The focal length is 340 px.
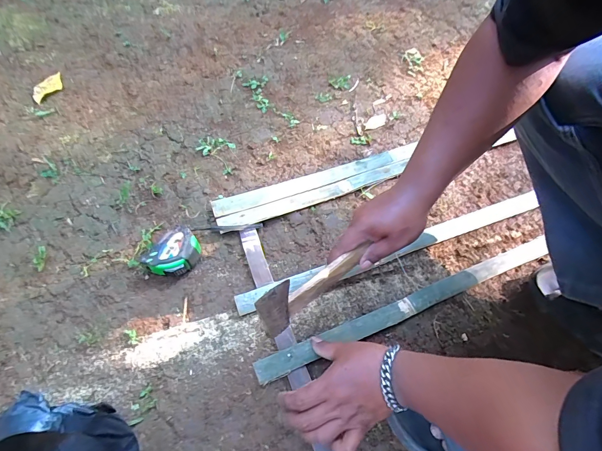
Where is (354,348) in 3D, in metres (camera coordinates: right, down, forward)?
(0.066, 0.151, 0.413)

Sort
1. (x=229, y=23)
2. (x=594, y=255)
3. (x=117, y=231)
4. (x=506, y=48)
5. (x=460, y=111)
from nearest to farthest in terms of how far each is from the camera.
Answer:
(x=506, y=48), (x=460, y=111), (x=594, y=255), (x=117, y=231), (x=229, y=23)

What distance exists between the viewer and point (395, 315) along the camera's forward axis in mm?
503

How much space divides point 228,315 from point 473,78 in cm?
44.3

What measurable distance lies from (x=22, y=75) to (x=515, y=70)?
1014mm

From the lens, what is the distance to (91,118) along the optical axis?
72.7 cm

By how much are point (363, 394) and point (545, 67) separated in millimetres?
402

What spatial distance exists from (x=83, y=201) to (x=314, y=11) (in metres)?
0.814

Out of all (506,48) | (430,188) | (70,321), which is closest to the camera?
(506,48)

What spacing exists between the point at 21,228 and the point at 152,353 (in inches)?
12.91

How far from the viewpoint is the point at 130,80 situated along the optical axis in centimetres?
80.9

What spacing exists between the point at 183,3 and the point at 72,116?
50.9 cm

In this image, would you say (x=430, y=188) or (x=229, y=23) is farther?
(x=229, y=23)

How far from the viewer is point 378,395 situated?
384 mm

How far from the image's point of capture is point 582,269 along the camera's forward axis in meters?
0.465

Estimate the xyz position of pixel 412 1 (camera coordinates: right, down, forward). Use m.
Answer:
(0.340, -0.685, 1.034)

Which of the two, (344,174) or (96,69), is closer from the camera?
(344,174)

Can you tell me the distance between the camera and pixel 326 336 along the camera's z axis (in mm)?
482

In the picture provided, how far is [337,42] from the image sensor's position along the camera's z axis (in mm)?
905

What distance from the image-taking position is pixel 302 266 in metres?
0.560

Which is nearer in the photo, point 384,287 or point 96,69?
point 384,287

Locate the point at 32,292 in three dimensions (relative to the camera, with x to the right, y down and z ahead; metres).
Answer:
(-0.412, 0.104, 0.523)

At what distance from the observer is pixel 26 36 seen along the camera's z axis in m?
0.899
